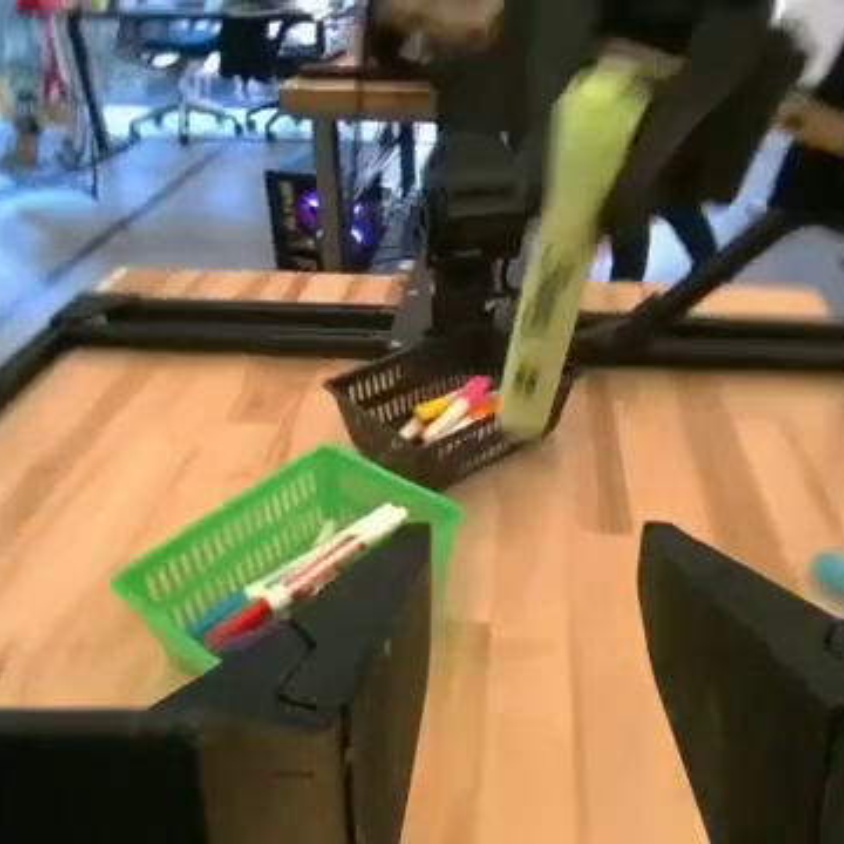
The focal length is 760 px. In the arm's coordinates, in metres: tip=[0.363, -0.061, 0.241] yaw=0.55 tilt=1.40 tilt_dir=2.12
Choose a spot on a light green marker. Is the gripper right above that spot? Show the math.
Light green marker: at (584, 186)
Going straight down, the gripper lands: below the image
Gap right in the image ≈ 0.018 m
Gap up in the image ≈ 0.100 m
Image right, in the arm's axes = (cos(yaw), sin(yaw)) = (cos(0.55), sin(0.55)) = (0.853, 0.523)
Image up, in the arm's axes = (-sin(yaw), cos(yaw)) = (-0.523, 0.853)
Move = gap right × image right + gap up × image up = 0.018 × (0.853, 0.523) + 0.100 × (-0.523, 0.853) = (-0.037, 0.095) m
New position = tip + move = (0.363, -0.061) + (-0.037, 0.095) = (0.326, 0.034) m
Length of the move = √((-0.037)² + 0.095²) = 0.102 m
Lined up (within 0.02 m)? 0.102 ≥ 0.02, so no
